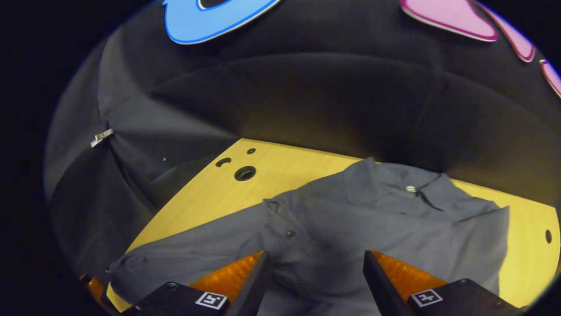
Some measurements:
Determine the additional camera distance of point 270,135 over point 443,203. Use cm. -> Seen from the camera, point 270,135 lies further off than point 443,203 by about 28.3 centimetres.
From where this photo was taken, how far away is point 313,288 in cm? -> Along the camera's viewing axis, point 313,288 is 18.8 centimetres out.
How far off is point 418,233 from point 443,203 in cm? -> The straight-line distance between point 443,203 and point 418,233 is 9.9 centimetres.
